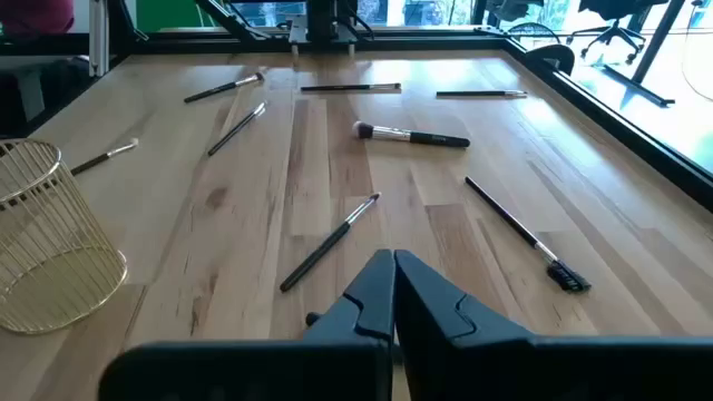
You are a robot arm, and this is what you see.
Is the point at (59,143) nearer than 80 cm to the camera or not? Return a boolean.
true
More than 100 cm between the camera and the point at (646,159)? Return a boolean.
false
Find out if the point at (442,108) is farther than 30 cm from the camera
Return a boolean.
true
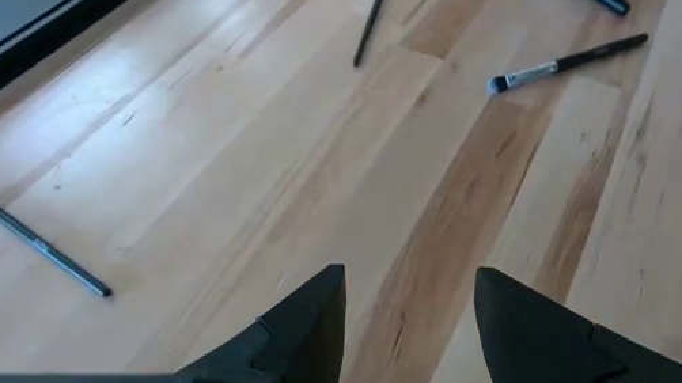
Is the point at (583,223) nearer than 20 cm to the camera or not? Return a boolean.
false
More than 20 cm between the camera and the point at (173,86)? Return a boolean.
true
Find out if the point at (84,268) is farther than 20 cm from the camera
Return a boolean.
true
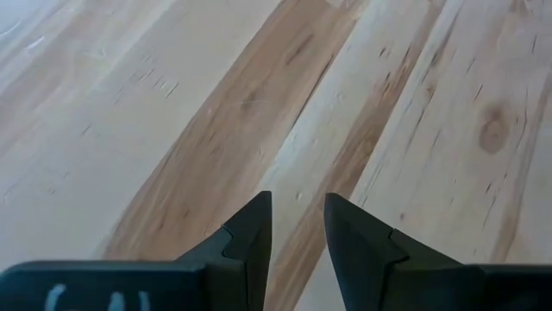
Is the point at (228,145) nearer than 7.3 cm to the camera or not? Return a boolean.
false
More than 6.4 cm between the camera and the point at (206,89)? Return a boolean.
true
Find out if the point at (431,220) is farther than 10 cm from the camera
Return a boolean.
true
